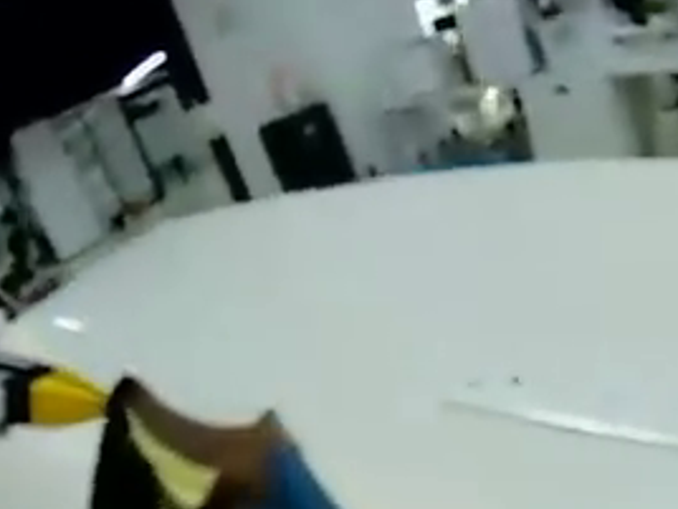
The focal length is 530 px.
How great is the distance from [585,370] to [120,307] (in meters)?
0.96

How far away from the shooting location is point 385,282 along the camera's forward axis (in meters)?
0.67

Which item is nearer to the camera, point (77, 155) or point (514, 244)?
point (514, 244)

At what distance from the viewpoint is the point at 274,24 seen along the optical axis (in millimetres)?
2678

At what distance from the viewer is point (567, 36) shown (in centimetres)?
199.8

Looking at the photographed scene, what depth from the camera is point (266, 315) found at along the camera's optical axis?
0.71m

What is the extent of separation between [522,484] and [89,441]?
51.6cm

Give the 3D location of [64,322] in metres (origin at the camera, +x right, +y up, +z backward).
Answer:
(-0.680, -0.142, -1.182)

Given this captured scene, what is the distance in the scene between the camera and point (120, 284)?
1.27m

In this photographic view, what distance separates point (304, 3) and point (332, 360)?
97.03 inches

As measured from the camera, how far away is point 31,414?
25.9 cm

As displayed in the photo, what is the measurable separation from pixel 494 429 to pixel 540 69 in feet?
7.17

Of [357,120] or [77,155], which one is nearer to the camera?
[357,120]

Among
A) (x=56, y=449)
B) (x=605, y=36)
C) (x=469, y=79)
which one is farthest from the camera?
(x=469, y=79)

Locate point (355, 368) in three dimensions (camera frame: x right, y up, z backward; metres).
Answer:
(0.016, -0.111, -0.507)

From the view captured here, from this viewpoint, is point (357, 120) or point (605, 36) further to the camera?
point (357, 120)

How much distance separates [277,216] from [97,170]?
560.7cm

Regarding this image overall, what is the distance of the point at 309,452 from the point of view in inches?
16.34

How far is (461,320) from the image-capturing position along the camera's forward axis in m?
0.52

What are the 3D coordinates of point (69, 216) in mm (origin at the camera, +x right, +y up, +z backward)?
(-3182, 563, -5732)

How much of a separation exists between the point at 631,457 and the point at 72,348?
3.295 feet

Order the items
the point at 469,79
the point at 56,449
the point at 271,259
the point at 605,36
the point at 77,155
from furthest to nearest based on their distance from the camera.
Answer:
the point at 77,155 > the point at 469,79 > the point at 605,36 > the point at 271,259 > the point at 56,449

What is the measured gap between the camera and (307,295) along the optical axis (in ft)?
2.38
